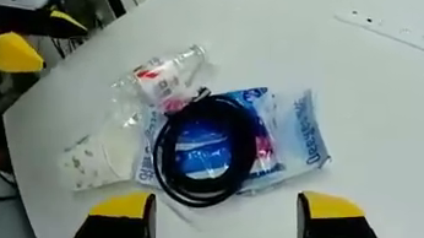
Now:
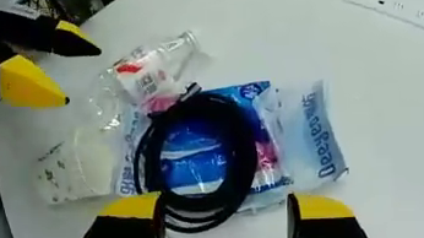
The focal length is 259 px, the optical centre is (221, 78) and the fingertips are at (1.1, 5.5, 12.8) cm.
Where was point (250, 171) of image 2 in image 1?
[250, 159]
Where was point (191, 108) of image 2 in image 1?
[202, 108]
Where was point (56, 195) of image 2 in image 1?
[81, 182]
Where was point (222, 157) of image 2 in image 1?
[227, 148]
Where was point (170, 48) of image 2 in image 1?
[182, 58]
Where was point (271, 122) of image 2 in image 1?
[268, 120]
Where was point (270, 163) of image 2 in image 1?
[266, 153]
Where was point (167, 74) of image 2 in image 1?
[180, 80]
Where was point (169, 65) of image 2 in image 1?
[182, 73]
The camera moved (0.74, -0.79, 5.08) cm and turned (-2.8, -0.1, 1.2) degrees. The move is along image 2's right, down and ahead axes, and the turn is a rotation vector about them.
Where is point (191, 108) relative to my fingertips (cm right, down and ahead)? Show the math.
Match in image 1: (202, 108)
Lens distortion: small
Corrected for the turn = (202, 108) rotated by (2.8, 0.1, -1.2) degrees = (203, 96)
Parallax in x = 203 − 191 = 12 px
Pixels from centre = 203 − 221 = -18 px
Depth = (focal length × move right − pixels from centre × move ahead) ÷ parallax = (259 × 0.74 − (-18) × 5.08) ÷ 12 = (191.66 − (-91.44)) ÷ 12 = 283.1 ÷ 12 = 23.6 cm
Right of the camera = (x − centre x) × depth ÷ focal length = (191 − 221) × 23.6 ÷ 259 = -2.7 cm
Down from the camera = (y − centre y) × depth ÷ focal length = (108 − 78) × 23.6 ÷ 259 = 2.7 cm
Offset = (right, down, depth) − fingertips = (-2.7, 2.7, 23.6) − (1.1, 5.5, 12.8) = (-3.8, -2.8, 10.8) cm
Is that point where the fingertips would close? no
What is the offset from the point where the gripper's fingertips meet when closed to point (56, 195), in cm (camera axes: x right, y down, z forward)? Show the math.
Match in image 1: (81, 182)
Lens distortion: too large to triangulate
Depth by eye ≈ 19.5 cm
Right of the camera ≈ -16.0 cm
Down from the camera ≈ 11.4 cm
Offset = (right, down, depth) − fingertips = (-16.0, 11.4, 19.5) − (1.1, 5.5, 12.8) = (-17.1, 5.9, 6.7) cm
Is that point where the fingertips would close? no
